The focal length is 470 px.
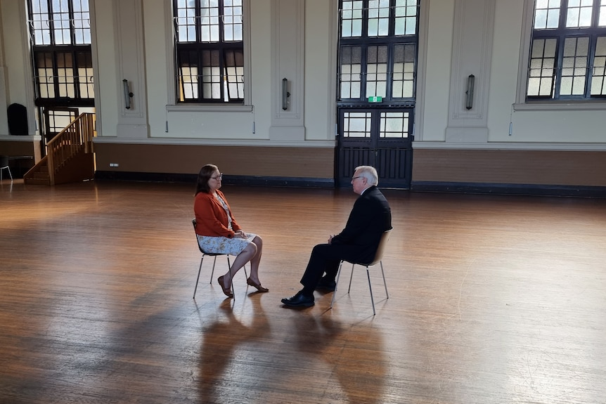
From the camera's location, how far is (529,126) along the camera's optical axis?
10.5m

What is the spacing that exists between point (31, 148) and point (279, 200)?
8.45 m

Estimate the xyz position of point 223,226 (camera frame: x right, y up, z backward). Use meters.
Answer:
(-0.67, -0.21, -3.94)

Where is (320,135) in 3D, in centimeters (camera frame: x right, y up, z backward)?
(43, 166, -1160)

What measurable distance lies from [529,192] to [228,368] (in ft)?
31.5

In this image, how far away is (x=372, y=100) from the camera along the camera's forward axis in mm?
11344

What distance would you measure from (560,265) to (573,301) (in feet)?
3.92

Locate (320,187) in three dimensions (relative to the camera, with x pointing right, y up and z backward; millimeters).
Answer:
(428, 367, -11633)

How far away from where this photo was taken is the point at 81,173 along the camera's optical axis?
12.4 m

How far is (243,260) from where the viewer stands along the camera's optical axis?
13.0ft

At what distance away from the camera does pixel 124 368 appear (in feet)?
9.40

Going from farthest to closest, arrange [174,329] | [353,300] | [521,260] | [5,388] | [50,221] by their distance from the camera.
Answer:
[50,221], [521,260], [353,300], [174,329], [5,388]

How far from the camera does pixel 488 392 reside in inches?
103

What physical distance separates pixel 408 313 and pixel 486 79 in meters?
8.32

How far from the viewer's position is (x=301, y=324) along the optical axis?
3.53 m

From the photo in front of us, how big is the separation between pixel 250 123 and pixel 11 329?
9100mm

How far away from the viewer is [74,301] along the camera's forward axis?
13.1ft

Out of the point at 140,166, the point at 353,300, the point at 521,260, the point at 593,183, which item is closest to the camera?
the point at 353,300

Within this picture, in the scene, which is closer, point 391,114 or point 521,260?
point 521,260

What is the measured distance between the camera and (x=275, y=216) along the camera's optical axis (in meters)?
7.70

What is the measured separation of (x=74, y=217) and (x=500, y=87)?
358 inches

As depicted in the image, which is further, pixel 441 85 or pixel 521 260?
pixel 441 85
